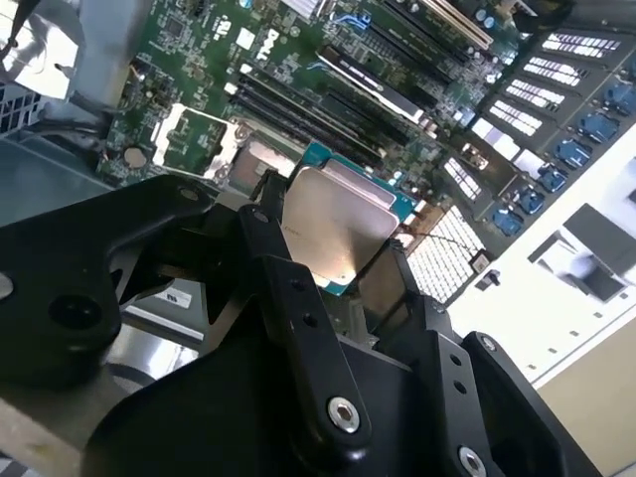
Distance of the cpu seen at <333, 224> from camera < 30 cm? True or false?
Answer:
true
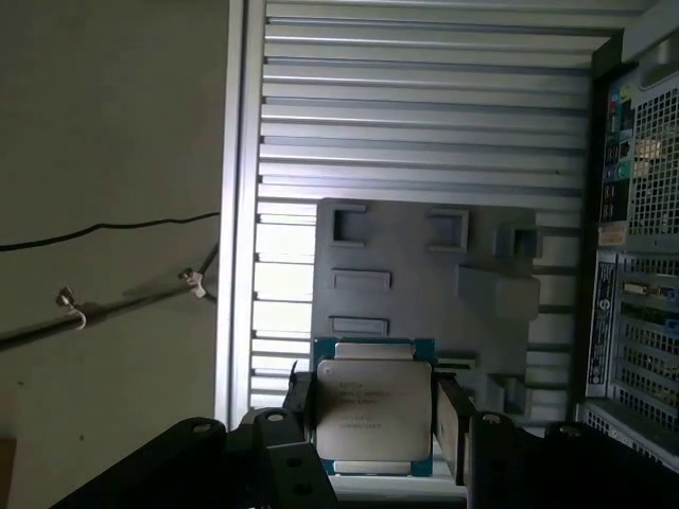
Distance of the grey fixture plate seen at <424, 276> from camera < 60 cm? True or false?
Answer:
true
